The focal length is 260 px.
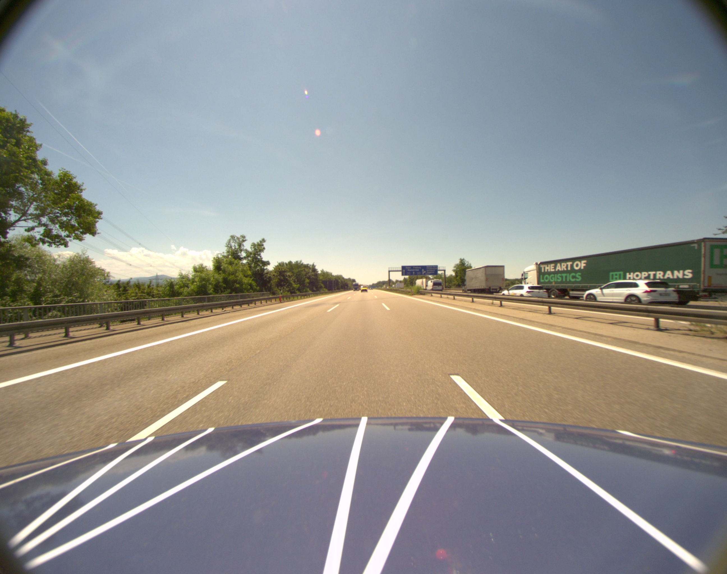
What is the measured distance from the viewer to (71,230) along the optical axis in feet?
49.2

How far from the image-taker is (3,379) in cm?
509

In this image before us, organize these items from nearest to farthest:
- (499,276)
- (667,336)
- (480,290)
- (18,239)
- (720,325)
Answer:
(720,325), (667,336), (18,239), (499,276), (480,290)

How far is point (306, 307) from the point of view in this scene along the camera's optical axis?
816 inches

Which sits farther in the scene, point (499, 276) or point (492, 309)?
point (499, 276)

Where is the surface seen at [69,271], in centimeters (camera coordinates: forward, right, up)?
(1733, -2007, 122)

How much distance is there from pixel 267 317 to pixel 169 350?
297 inches

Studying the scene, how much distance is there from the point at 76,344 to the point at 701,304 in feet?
82.4

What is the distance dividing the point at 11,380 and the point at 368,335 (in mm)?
7875

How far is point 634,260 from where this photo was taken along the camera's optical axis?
18.0m

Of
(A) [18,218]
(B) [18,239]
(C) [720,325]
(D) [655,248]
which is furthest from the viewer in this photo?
(B) [18,239]

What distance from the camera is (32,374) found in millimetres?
5336

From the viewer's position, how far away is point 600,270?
20656 mm

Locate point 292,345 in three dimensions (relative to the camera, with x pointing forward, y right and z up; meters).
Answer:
(7.34, -2.07, -1.61)

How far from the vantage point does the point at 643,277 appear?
1749 cm

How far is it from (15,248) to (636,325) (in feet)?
98.7

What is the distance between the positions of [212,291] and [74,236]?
31.4 ft

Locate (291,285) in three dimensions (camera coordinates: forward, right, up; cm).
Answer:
(5248, -1514, 97)

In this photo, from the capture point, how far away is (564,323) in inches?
360

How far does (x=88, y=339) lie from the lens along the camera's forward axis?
8.65 metres

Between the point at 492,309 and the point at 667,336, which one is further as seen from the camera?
the point at 492,309

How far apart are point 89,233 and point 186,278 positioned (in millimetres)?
12164

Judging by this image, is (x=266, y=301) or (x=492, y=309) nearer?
(x=492, y=309)
